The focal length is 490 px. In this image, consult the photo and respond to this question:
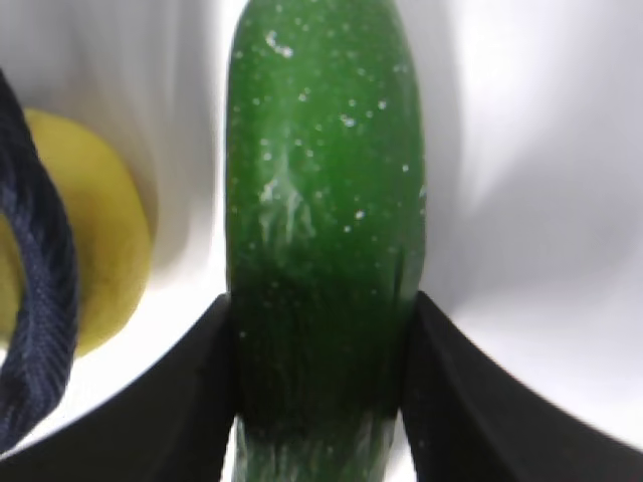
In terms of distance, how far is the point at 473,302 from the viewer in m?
0.125

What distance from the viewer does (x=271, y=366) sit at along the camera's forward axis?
0.090 metres

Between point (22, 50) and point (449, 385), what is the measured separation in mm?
133

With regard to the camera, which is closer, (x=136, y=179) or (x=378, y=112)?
(x=378, y=112)

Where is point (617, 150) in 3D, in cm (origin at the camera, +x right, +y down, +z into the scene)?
(6.0, -1.5, 10.1)

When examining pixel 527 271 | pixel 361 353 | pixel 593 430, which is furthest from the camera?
pixel 527 271

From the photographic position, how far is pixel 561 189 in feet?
0.353

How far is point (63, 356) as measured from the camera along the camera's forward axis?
103 mm

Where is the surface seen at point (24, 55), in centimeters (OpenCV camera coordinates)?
(-7.9, -4.4, 13.2)

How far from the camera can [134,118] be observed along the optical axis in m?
0.130

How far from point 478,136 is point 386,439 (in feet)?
0.226

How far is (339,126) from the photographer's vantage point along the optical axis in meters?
0.074

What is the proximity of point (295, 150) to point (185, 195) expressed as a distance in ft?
0.227

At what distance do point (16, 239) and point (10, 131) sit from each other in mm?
20

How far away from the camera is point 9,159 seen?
0.082 metres

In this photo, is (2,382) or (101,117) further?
(101,117)

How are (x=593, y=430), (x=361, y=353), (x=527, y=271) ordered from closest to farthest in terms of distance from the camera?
(x=593, y=430) < (x=361, y=353) < (x=527, y=271)

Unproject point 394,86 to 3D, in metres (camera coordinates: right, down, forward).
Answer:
(0.011, -0.021, 0.076)

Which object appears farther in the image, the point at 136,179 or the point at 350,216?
the point at 136,179

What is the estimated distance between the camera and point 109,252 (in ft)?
0.387

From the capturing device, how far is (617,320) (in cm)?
11.6

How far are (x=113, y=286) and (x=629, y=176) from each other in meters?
0.118
